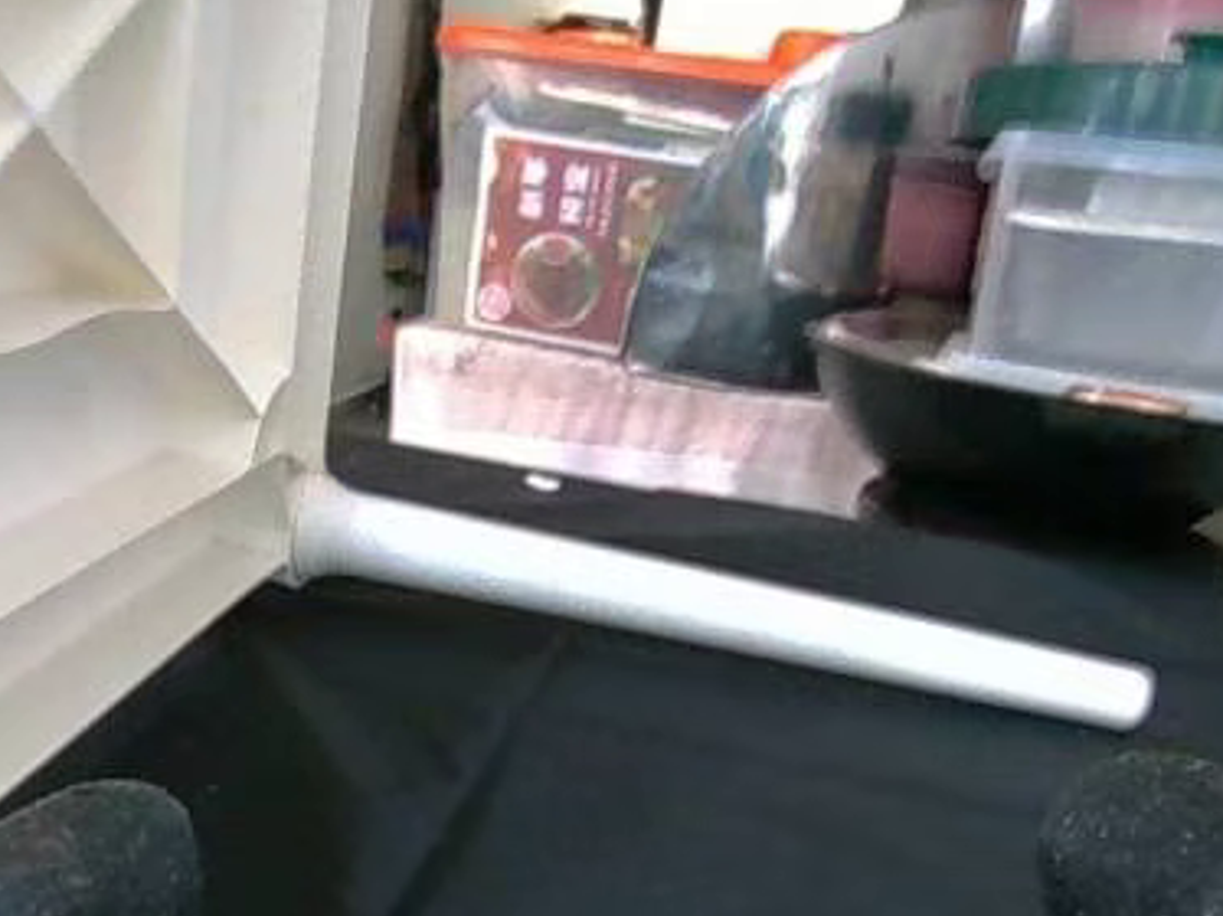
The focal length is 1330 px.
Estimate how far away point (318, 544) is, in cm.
56.9
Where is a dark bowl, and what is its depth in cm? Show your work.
Pixel: (923, 426)
Edge pixels: (818, 359), (1220, 507)
Span in the image = sqrt((1220 - 818)**2 + (507 - 359)**2) = 428 px
True span ~ 27.0 cm
Depth = focal length * true span / span in the image = 1330 * 27.0 / 428 = 83.9 cm
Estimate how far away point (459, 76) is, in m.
1.17
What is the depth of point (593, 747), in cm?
47.3
